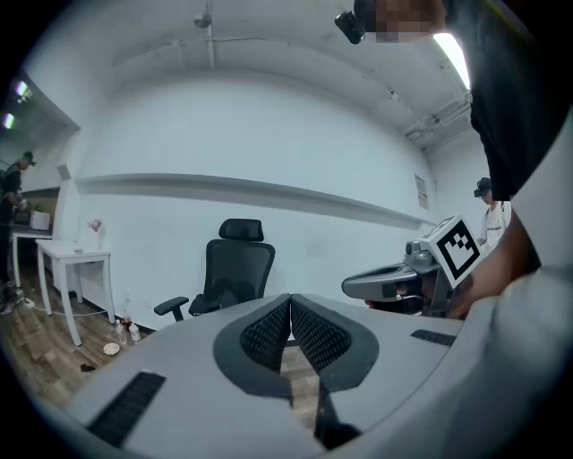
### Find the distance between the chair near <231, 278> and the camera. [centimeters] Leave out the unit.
86.9

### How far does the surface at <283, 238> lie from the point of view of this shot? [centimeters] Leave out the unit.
114.9

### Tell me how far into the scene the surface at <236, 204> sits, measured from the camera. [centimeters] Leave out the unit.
107.7

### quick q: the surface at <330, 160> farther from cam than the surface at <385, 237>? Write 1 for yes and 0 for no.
0

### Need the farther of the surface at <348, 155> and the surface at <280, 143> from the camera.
surface at <348, 155>

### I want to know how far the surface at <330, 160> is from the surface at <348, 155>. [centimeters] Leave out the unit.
26.7

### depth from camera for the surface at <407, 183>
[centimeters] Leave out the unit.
153.2

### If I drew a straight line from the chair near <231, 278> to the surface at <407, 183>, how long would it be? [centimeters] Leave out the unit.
245.2

